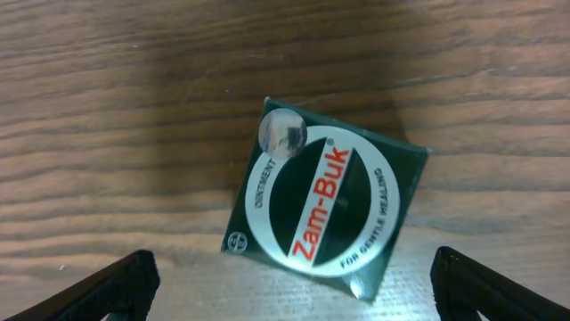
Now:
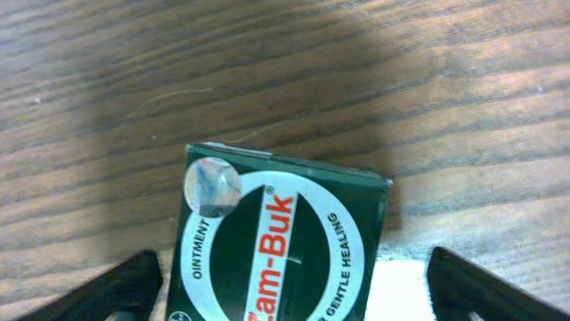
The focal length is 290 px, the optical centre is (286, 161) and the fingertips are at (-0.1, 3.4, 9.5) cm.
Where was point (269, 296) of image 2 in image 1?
[315, 229]
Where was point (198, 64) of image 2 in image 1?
[274, 34]
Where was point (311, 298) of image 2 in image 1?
[349, 236]
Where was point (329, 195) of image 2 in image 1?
[378, 153]
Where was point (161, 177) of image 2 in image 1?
[228, 127]
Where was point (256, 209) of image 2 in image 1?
[316, 156]
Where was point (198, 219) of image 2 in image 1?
[267, 158]
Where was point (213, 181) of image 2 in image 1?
[284, 128]
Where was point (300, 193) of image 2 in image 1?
[355, 148]
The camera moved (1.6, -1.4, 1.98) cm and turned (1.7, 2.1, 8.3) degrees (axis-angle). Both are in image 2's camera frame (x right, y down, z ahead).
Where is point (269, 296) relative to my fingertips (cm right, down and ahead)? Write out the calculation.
In image 1: (315, 229)
Lens distortion: small
With the camera's turn undone = (315, 229) rotated by (-1.7, -2.1, -8.3) degrees = (315, 234)
Parallax in y = 234 - 296 = -62 px
Pixels from centre = 234 - 161 = 73 px
Depth = (focal length · move down - pixels from centre · move ahead) / parallax = (290 · (-1.4) - 73 · 1.98) / (-62) = (-406 - 144.54) / (-62) = -550.54 / (-62) = 8.9 cm
Right of the camera = (x - centre x) · depth / focal length = (269 - 286) · 8.9 / 290 = -0.5 cm
Down from the camera = (y - centre y) · depth / focal length = (296 - 161) · 8.9 / 290 = 4.1 cm
Offset = (right, down, depth) - fingertips = (-0.5, 4.1, 8.9) - (-0.1, 3.4, 9.5) = (-0.4, 0.7, -0.6) cm
Between the fingers? yes
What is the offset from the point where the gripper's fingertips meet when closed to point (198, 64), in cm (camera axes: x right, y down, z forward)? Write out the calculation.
In image 1: (274, 34)
Lens distortion: small
With the camera's turn undone = (274, 34) rotated by (-1.7, -2.1, -8.3) degrees = (246, 47)
Parallax in x = 246 - 198 = 48 px
Pixels from centre = 246 - 286 = -40 px
Depth = (focal length · move right - pixels from centre · move ahead) / parallax = (290 · 1.6 - (-40) · 1.98) / 48 = (464 - (-79.2)) / 48 = 543.2 / 48 = 11.3 cm
Right of the camera = (x - centre x) · depth / focal length = (198 - 286) · 11.3 / 290 = -3.4 cm
Down from the camera = (y - centre y) · depth / focal length = (64 - 161) · 11.3 / 290 = -3.8 cm
Offset = (right, down, depth) - fingertips = (-3.4, -3.8, 11.3) - (-0.1, 3.4, 9.5) = (-3.3, -7.2, 1.8) cm
Between the fingers? no
